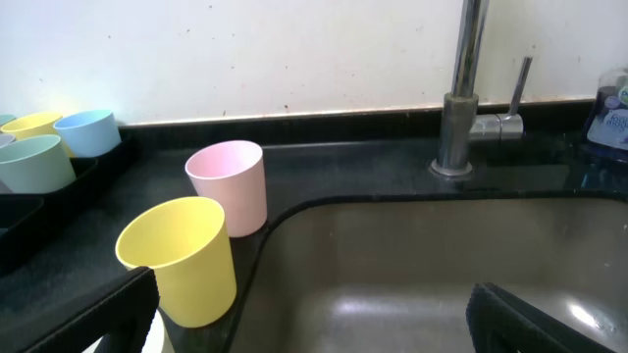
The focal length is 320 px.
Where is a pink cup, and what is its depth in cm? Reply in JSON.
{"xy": [229, 184], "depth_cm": 28.6}
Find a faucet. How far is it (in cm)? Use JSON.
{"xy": [461, 98], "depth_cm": 35.1}
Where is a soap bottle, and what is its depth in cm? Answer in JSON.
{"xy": [607, 112], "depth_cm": 36.7}
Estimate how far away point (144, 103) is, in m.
0.50
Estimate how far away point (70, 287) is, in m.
0.29
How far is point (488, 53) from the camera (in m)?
0.43
